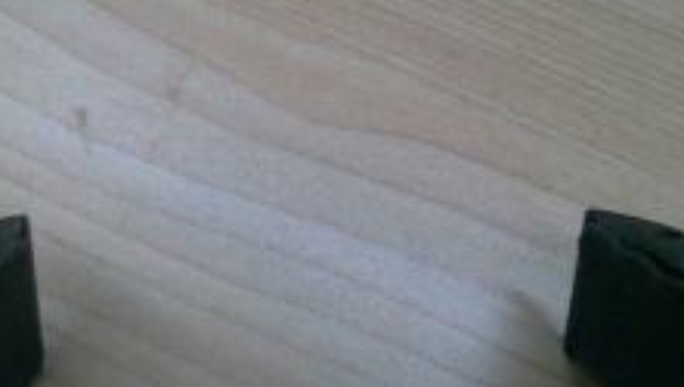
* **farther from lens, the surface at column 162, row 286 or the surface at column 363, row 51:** The surface at column 363, row 51.
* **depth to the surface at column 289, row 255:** 11.1 cm.
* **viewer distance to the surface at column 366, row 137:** 12.4 cm.
